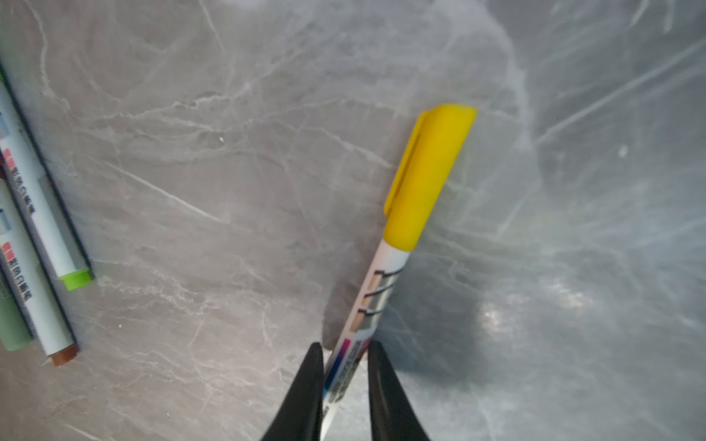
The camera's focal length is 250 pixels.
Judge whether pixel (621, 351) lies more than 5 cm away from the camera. yep
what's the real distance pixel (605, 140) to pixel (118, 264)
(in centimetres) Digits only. 20.1
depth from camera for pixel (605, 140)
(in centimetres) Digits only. 6.8
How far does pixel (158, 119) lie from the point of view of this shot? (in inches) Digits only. 4.1
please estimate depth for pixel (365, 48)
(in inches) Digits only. 3.1
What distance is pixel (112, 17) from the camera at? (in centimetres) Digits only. 10.1
